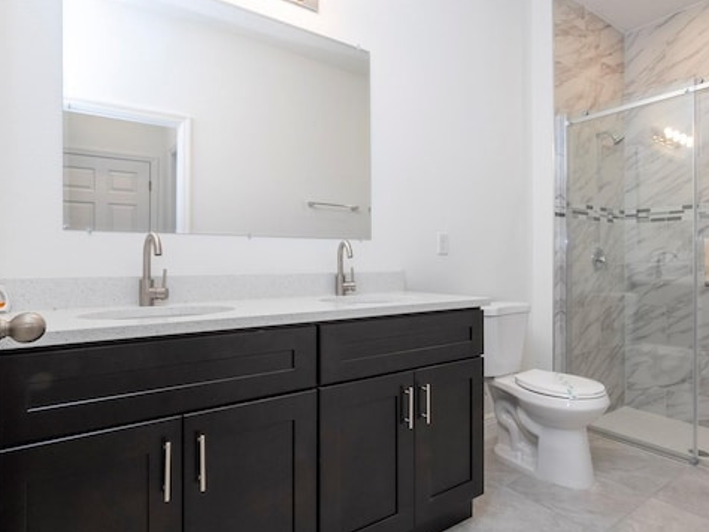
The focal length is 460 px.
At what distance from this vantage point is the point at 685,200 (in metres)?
2.46

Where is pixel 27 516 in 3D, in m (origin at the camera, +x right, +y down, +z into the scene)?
(-0.66, 0.51, 0.95)

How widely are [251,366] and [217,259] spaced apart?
628mm

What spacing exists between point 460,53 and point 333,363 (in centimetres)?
190

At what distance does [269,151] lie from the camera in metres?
1.84

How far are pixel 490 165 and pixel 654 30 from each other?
168cm

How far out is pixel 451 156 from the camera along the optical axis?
7.86 feet

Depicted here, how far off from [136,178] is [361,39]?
1171 mm

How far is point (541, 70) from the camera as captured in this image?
272 centimetres

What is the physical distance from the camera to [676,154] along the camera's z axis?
2492 millimetres

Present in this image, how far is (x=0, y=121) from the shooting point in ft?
4.48

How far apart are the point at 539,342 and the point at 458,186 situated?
3.57 feet

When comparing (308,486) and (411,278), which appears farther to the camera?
(411,278)

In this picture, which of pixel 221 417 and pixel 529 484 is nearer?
pixel 221 417

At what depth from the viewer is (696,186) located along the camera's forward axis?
7.91ft

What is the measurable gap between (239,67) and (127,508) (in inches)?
59.0

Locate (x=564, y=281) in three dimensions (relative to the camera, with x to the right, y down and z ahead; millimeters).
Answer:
(1269, 93, 2744)

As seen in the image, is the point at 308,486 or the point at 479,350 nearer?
the point at 308,486

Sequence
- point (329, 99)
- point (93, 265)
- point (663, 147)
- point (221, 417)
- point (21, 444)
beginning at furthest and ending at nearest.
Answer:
point (663, 147), point (329, 99), point (93, 265), point (221, 417), point (21, 444)

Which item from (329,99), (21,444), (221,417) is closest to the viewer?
(21,444)

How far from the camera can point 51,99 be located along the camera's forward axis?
4.72 feet

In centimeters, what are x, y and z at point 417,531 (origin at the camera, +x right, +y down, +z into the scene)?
(22, 93, 162)

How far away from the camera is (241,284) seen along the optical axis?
5.70ft
